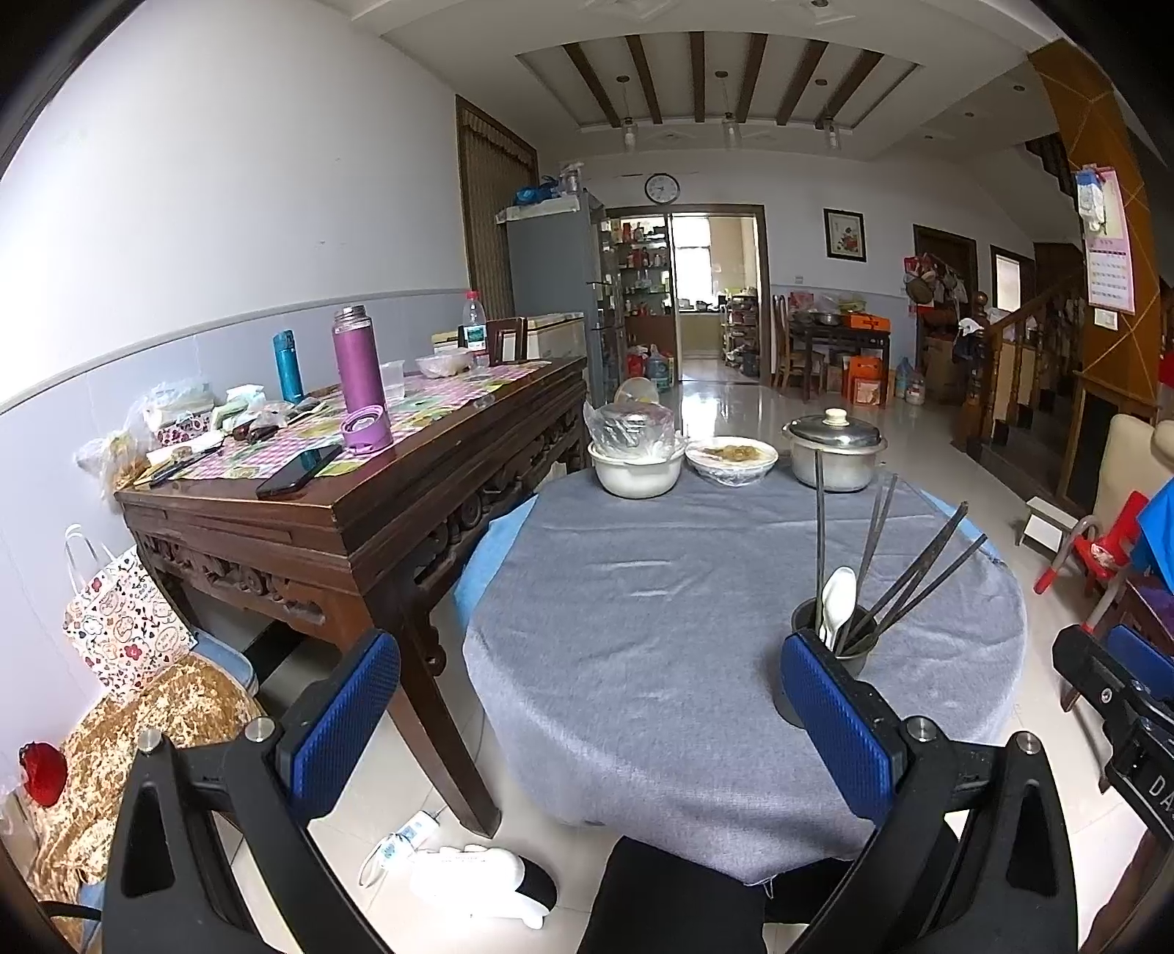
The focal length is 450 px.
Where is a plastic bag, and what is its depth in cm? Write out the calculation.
Position in the image: (631, 431)
Opposite edges: (590, 431), (674, 431)
Size in the image = 674 - 590 = 84 px
Actual size: about 15.1 cm
Distance from the camera = focal length * actual size / size in the image = 450 * 15.1 / 84 = 80.9 cm
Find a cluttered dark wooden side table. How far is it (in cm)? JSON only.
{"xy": [352, 500], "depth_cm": 42.7}
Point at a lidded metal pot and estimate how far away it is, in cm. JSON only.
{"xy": [835, 452], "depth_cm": 72.2}
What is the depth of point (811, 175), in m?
3.42
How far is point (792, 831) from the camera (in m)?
0.27
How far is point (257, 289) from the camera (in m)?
1.08
